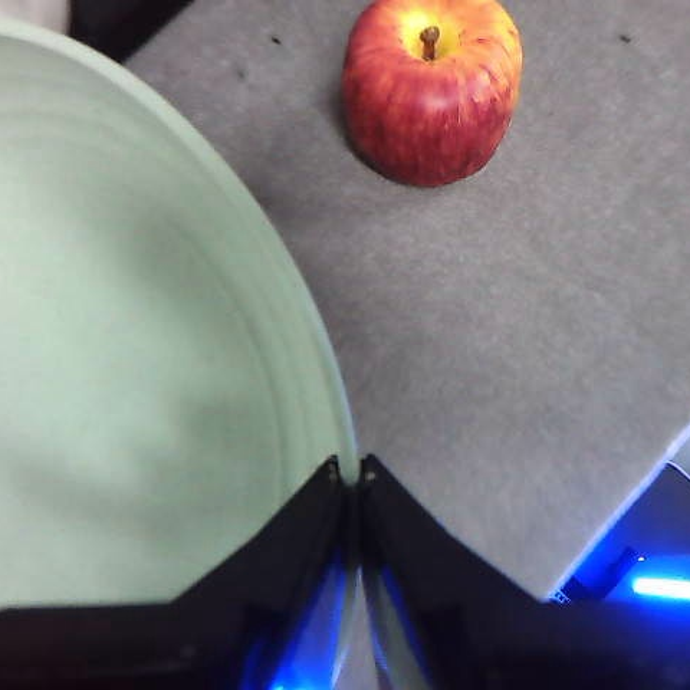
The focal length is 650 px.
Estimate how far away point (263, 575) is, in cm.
8.5
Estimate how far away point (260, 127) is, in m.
0.309
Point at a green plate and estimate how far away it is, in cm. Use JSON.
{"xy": [112, 381], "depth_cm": 16.9}
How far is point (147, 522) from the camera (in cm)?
17.4
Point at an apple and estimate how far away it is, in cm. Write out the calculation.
Location: (431, 65)
Endpoints: (342, 93), (518, 93)
Span in the image = 518 - 342 = 176 px
True span ≈ 6.7 cm
Distance from the camera = focal length * true span / span in the image = 650 * 6.7 / 176 = 24.7 cm
